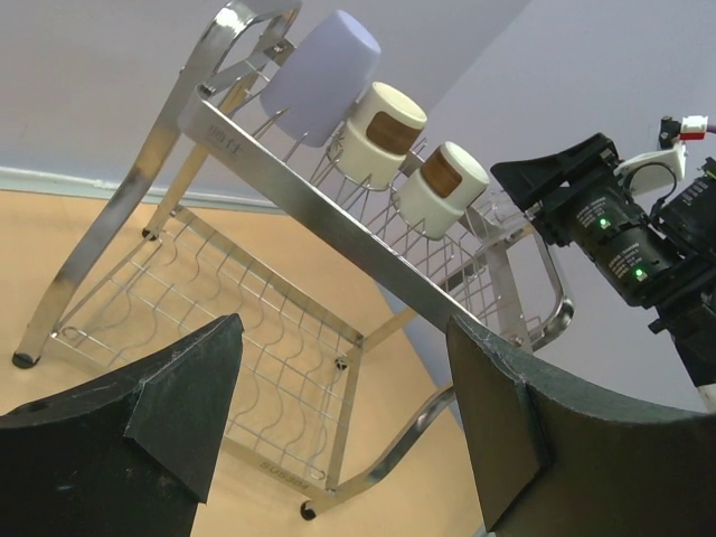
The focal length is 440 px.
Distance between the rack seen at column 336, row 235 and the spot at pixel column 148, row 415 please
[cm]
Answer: Estimated: 26.1 cm.
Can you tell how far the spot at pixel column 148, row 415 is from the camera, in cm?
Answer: Roughly 8.6 cm from the viewpoint.
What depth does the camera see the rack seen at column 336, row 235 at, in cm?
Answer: It's 33.9 cm away.
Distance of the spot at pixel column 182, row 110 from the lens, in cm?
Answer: Somewhere near 30.2 cm.
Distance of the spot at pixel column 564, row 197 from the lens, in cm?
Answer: About 41.9 cm.
